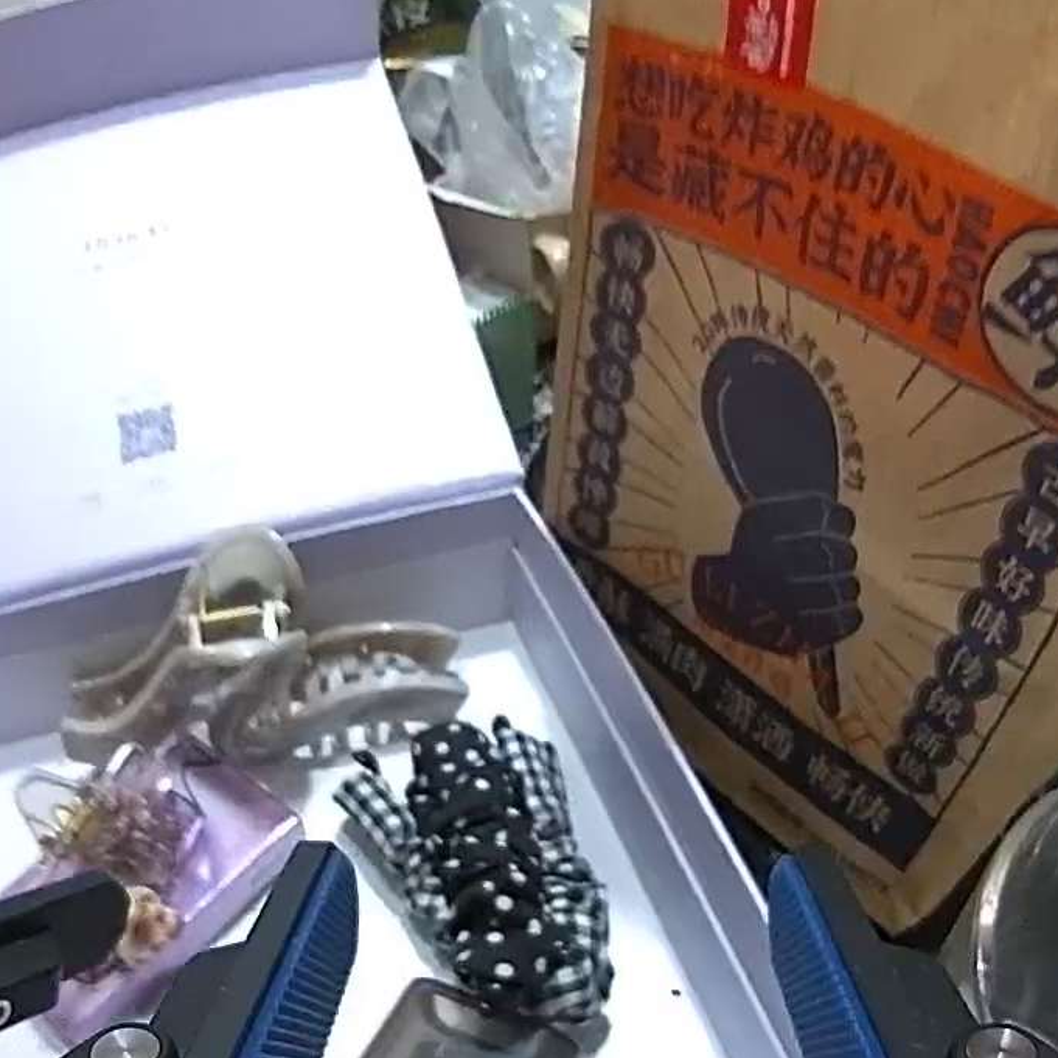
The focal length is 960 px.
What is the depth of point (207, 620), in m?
0.253
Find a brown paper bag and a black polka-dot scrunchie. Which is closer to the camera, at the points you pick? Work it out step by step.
Brown paper bag: pixel (940, 238), depth ≈ 15.2 cm
Black polka-dot scrunchie: pixel (483, 863), depth ≈ 20.4 cm
Comparison: 15.2 < 20.4
Closer to the camera: brown paper bag
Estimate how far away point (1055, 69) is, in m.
0.117
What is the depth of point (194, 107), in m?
0.332
